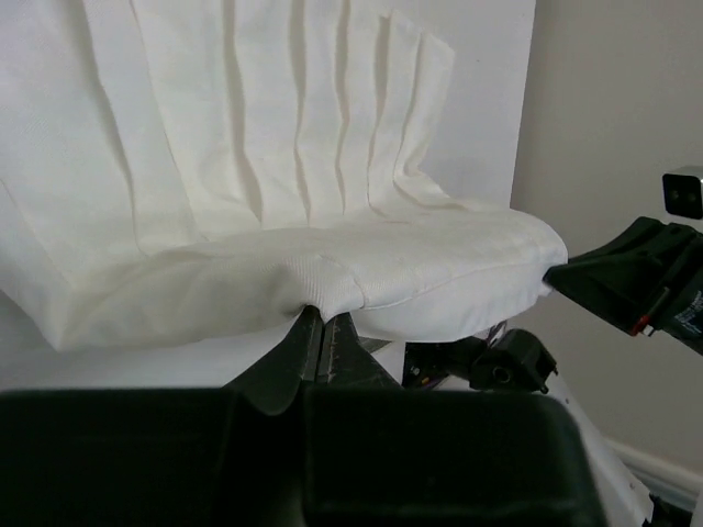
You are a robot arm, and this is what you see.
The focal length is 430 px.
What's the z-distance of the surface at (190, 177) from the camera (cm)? 26.4
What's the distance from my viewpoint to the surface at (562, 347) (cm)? 77.8
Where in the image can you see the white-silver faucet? no white-silver faucet visible
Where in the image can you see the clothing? (275, 165)
